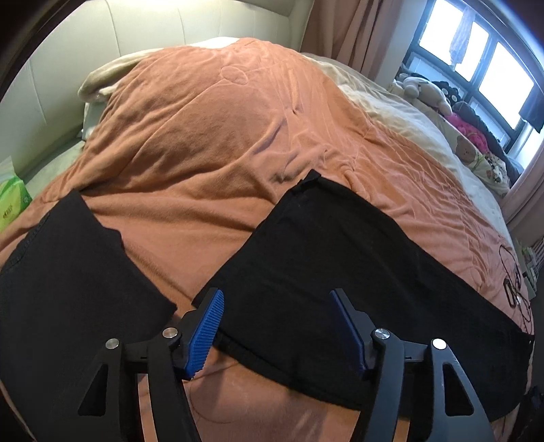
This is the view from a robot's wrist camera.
Identify whichever of point x=414, y=227 and point x=231, y=205 lies farther from the camera.
[A] point x=231, y=205
[B] point x=414, y=227

B

Need the farther of point x=355, y=213 and point x=263, y=77 from the camera.
[A] point x=263, y=77
[B] point x=355, y=213

A

How far back from the lens is point x=429, y=233?
[A] 0.502 metres
[B] 0.204 metres
[C] 0.788 metres
[D] 0.320 metres

D

